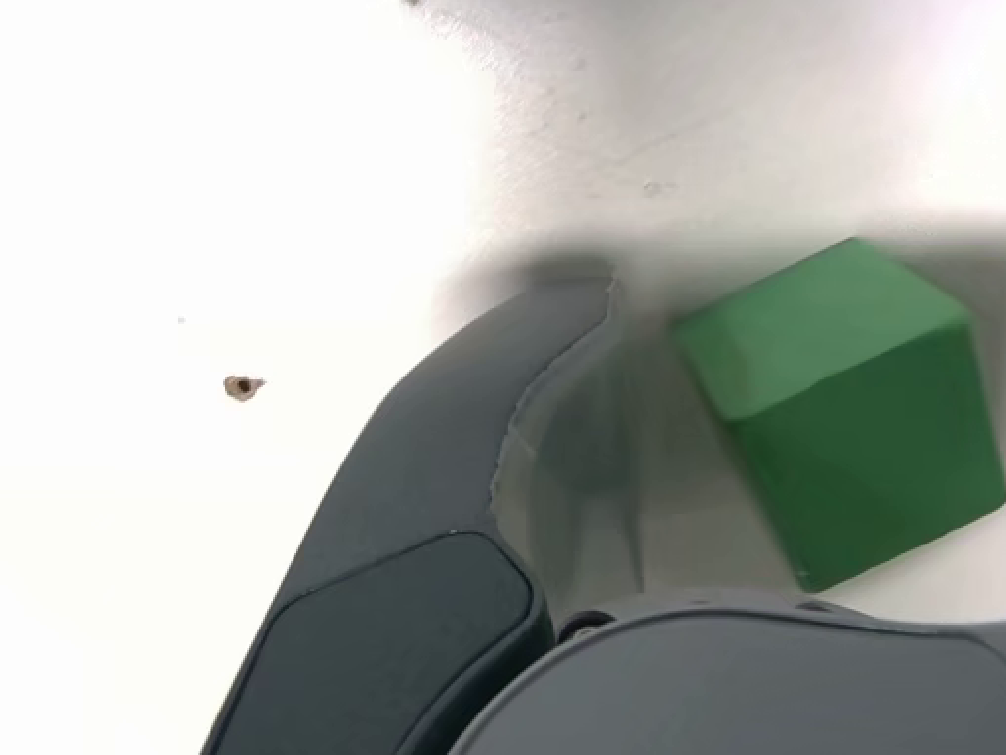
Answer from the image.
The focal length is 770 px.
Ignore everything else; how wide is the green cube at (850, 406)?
3.9 cm.

